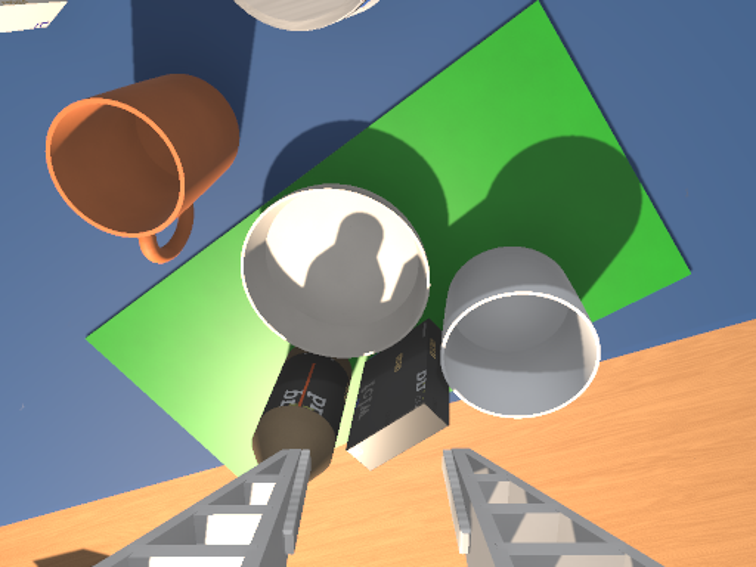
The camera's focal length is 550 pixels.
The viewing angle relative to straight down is 30°.
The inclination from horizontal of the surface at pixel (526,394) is 87°.
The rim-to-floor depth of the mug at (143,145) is 0.09 m.
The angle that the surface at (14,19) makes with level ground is 90°.
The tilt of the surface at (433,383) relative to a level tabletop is 90°.
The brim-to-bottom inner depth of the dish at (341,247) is 0.03 m.
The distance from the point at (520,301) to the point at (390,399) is 0.12 m.
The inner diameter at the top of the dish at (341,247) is 0.13 m.
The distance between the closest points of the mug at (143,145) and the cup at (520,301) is 0.17 m.
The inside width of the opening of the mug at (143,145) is 0.07 m.
